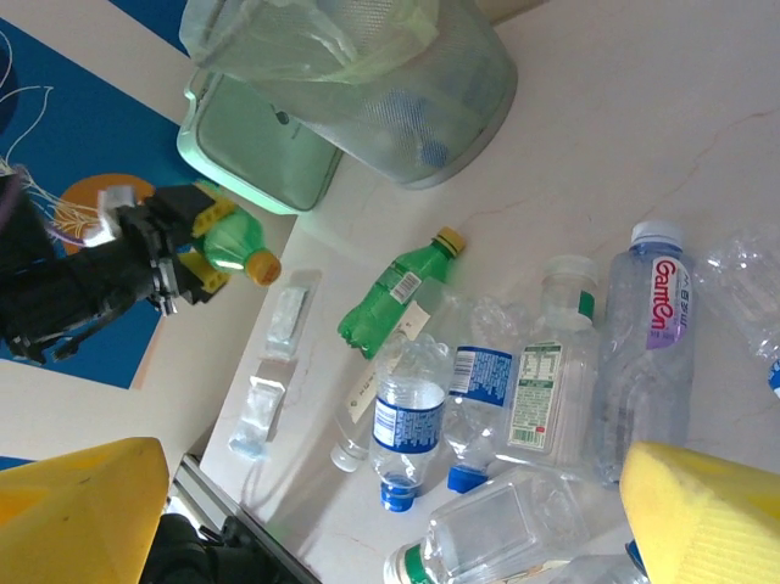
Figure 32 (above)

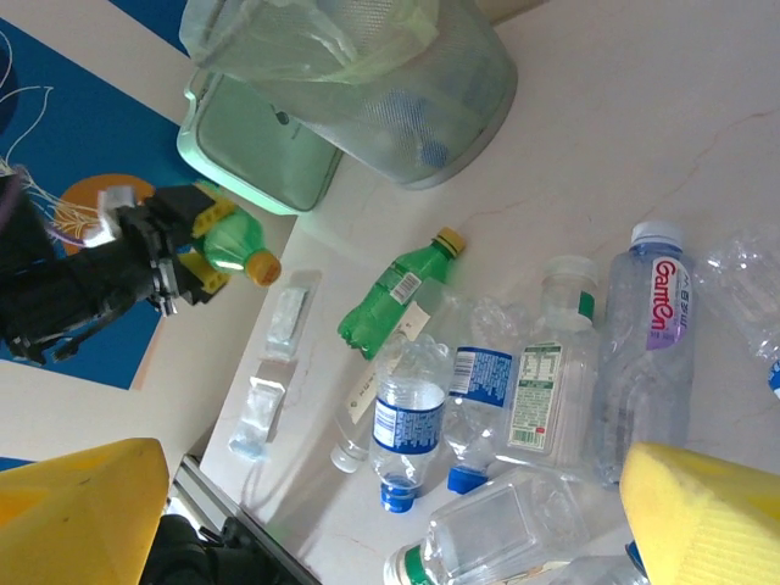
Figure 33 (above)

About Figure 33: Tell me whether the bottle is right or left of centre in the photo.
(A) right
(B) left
A
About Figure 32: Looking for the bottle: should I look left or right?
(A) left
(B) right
B
